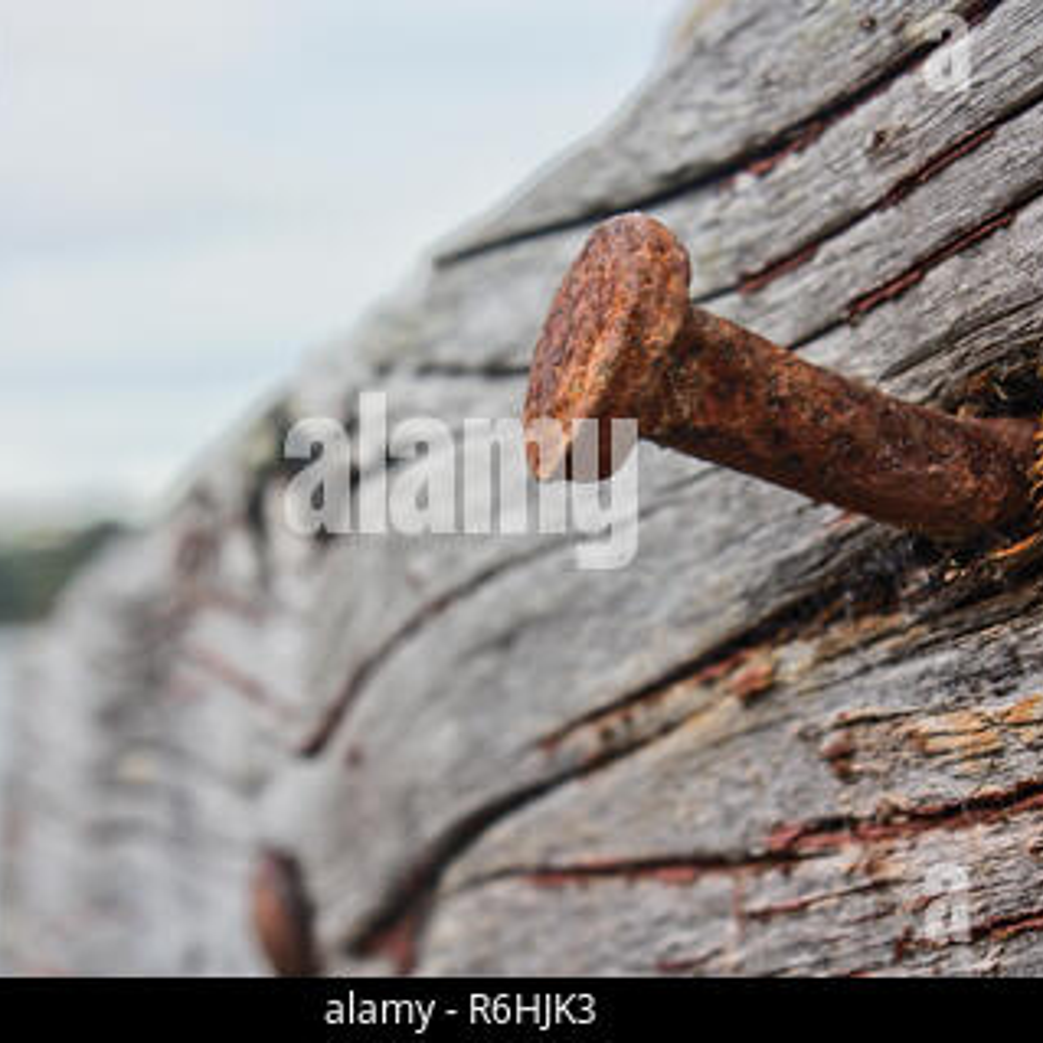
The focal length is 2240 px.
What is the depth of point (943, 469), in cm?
18.4
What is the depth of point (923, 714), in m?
0.199
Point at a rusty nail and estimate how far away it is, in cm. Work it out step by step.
Location: (753, 397)
Endpoints: (550, 318), (1021, 508)
Apparent size = sqrt((1021 - 550)**2 + (508 - 318)**2) = 508 px
Actual size ~ 4.0 cm
Depth = focal length * actual size / apparent size = 2240 * 4.0 / 508 = 17.6 cm
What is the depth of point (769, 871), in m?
0.218
